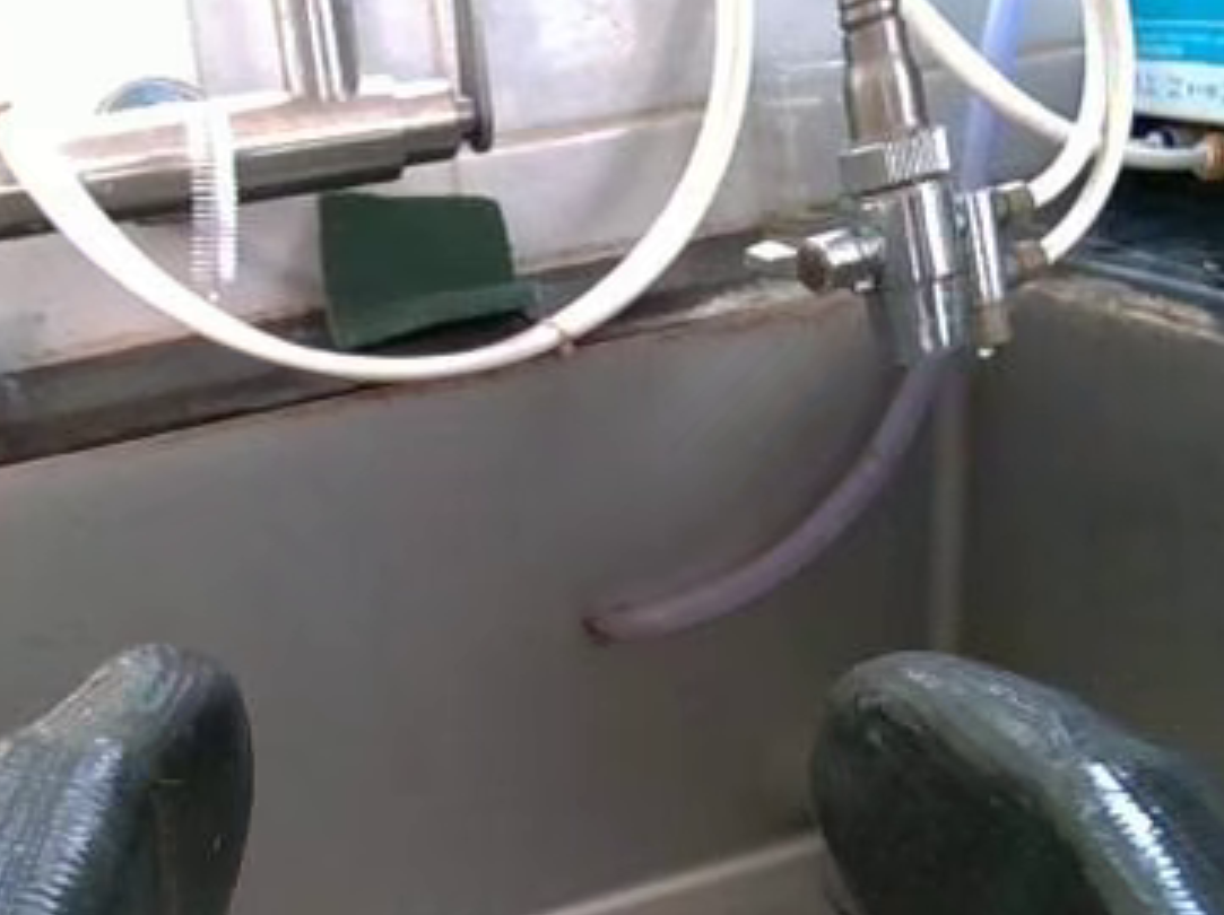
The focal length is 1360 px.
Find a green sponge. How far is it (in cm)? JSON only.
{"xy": [415, 262], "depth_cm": 43.8}
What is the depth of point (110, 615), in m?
0.406
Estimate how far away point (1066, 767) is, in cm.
7.4
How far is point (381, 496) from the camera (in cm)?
41.7
